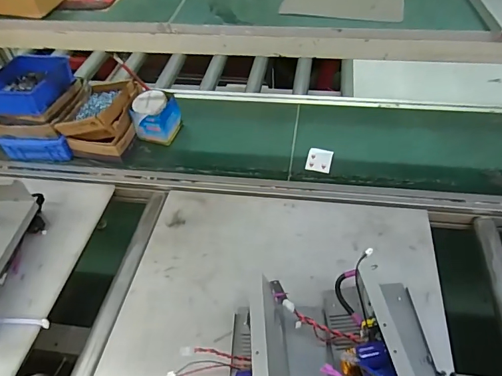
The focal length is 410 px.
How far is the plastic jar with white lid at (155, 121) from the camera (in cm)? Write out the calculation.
Opposite edges: (156, 89), (156, 143)
Physical size ≈ 14.1 cm
Apparent size = 143 - 89 = 54 px
Distance = focal length * physical size / apparent size = 410 * 14.1 / 54 = 107.1 cm
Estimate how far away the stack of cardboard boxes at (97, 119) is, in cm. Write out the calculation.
Opposite edges: (54, 126), (134, 127)
Physical size ≈ 20.7 cm
Apparent size = sqrt((134 - 54)^2 + (127 - 126)^2) = 80 px
Distance = focal length * physical size / apparent size = 410 * 20.7 / 80 = 106.1 cm
